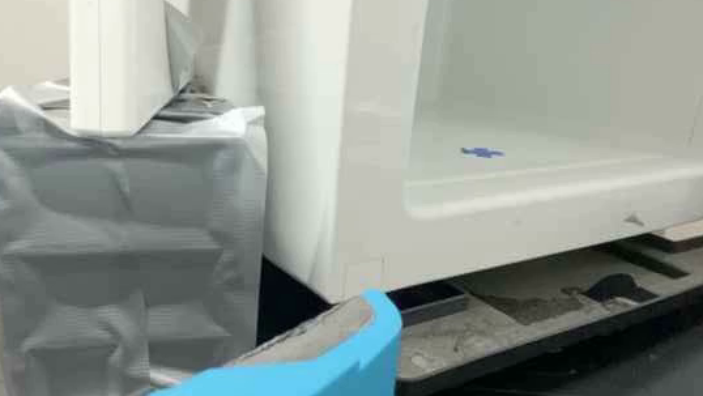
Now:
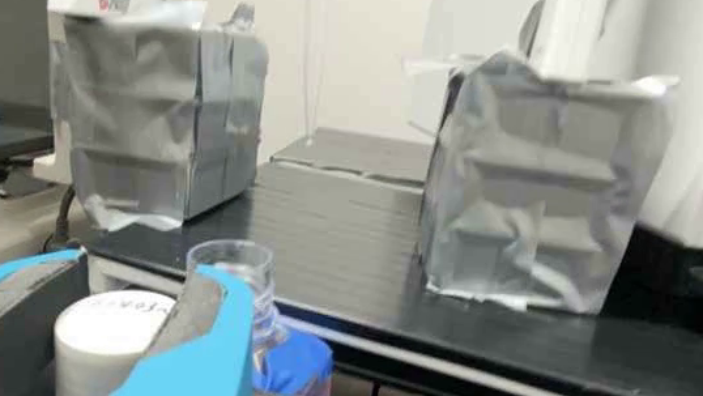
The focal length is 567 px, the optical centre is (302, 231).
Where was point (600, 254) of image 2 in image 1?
[230, 338]
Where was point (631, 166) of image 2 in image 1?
[233, 229]
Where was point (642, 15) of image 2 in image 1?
[251, 16]
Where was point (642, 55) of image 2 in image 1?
[259, 67]
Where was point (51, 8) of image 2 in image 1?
out of view
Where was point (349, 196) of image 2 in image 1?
hidden
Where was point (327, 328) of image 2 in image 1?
out of view
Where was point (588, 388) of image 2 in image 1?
out of view
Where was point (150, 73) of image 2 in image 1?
out of view
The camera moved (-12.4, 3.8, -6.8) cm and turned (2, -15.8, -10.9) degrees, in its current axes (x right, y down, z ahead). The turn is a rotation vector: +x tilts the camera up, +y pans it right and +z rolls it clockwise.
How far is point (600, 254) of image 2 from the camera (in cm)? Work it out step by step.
In image 1: (230, 338)
Lens distortion: small
Without the rotation = (230, 338) rotated by (-2, 15.8, 10.9) degrees = (365, 358)
Shift in x = 365 − 600 = -235 px
Pixels from centre = 365 − 302 = 63 px
Depth = (focal length × move right − pixels from centre × move ahead) / shift = (567 × (-12.4) − 63 × (-6.8)) / (-235) = (-7030.8 − (-428.4)) / (-235) = -6602.4 / (-235) = 28.1 cm
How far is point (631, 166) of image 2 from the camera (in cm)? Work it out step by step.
In image 1: (233, 229)
Lens distortion: small
Without the rotation = (233, 229) rotated by (-2, 15.8, 10.9) degrees = (389, 251)
Shift in x = 389 − 631 = -242 px
Pixels from centre = 389 − 302 = 87 px
Depth = (focal length × move right − pixels from centre × move ahead) / shift = (567 × (-12.4) − 87 × (-6.8)) / (-242) = (-7030.8 − (-591.6)) / (-242) = -6439.2 / (-242) = 26.6 cm
